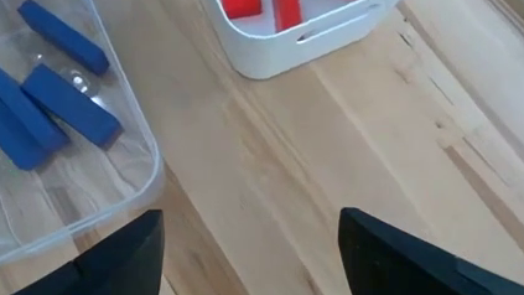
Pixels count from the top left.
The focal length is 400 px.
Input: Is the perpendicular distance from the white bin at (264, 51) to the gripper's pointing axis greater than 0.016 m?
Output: yes
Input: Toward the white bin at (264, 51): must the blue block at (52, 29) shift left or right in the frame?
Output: right
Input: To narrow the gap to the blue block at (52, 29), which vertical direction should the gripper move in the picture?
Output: up
